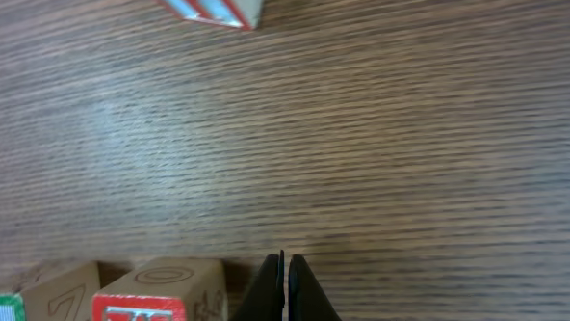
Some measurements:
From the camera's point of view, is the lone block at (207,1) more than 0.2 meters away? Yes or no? No
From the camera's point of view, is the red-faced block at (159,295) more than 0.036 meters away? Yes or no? Yes
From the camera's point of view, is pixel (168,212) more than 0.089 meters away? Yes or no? Yes
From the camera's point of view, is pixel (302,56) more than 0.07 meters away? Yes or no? Yes
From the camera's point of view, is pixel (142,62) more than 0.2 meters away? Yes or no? No
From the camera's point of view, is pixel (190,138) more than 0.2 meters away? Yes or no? No
